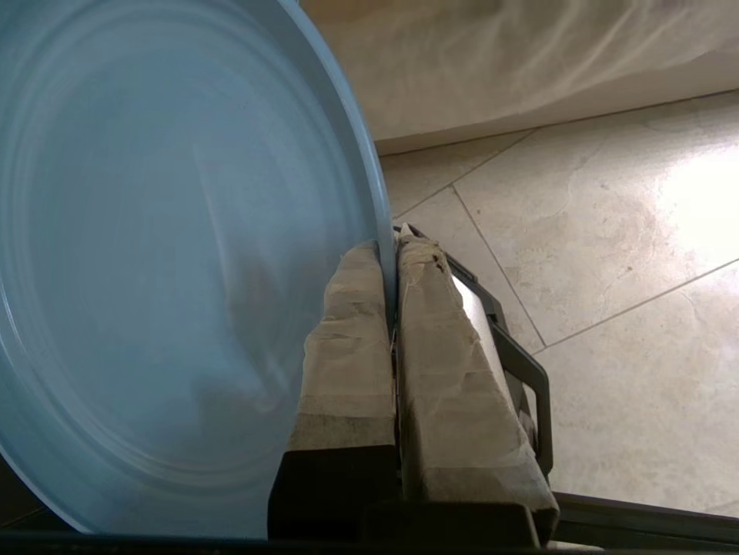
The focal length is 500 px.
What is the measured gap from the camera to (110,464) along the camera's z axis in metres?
0.187

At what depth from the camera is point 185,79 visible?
0.512 ft

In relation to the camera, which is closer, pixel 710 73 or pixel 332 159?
pixel 332 159

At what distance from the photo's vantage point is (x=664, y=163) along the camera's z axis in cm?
77.9

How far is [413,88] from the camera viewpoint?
0.507 m

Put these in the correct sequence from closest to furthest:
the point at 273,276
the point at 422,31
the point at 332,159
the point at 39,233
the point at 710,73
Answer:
1. the point at 332,159
2. the point at 273,276
3. the point at 39,233
4. the point at 422,31
5. the point at 710,73

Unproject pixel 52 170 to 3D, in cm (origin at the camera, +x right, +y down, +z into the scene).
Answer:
(-11.9, -4.0, 18.0)

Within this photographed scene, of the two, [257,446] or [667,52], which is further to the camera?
[667,52]

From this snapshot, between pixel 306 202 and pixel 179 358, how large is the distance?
0.269 feet

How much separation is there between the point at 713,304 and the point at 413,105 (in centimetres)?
57.1

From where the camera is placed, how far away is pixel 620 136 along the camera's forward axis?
0.797 metres

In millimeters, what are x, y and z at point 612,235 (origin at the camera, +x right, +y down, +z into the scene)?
(391, -68, 812)

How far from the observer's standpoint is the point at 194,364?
0.604ft

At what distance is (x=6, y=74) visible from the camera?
16.5 centimetres

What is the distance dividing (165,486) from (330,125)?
0.473ft

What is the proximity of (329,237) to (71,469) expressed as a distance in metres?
0.138

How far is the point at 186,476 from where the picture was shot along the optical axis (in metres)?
0.182

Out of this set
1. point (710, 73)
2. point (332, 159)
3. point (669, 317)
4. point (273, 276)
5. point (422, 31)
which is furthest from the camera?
point (669, 317)

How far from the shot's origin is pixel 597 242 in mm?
820

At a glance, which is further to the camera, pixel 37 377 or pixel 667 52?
pixel 667 52

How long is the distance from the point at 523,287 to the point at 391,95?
18.35 inches

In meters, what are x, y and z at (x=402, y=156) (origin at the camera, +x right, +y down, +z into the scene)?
(0.059, -0.223, 0.920)
